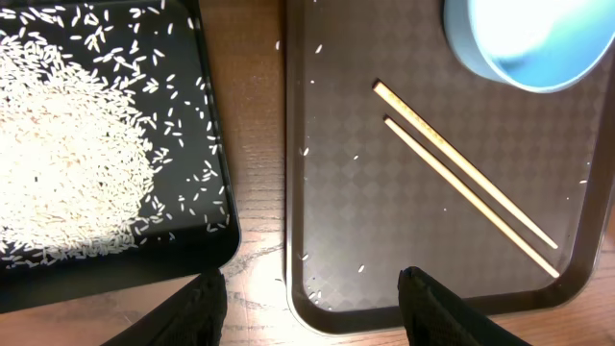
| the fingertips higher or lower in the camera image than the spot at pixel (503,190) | lower |
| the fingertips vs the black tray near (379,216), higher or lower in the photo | lower |
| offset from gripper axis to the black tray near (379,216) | 59 millimetres right, 77 millimetres down |
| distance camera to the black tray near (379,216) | 264 millimetres |
